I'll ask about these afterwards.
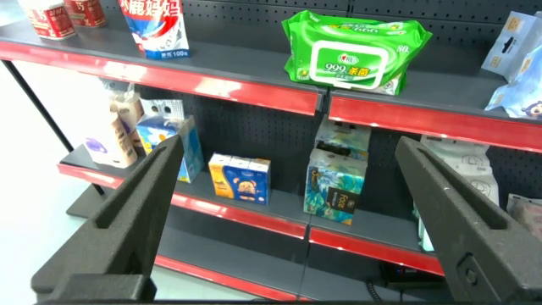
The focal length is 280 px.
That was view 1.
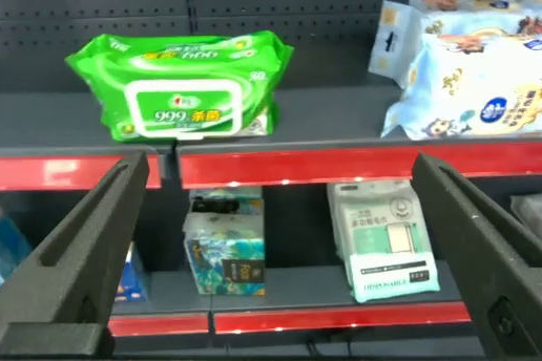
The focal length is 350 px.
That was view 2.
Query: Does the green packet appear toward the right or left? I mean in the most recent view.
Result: left
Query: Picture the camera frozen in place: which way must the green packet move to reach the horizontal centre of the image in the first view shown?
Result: left
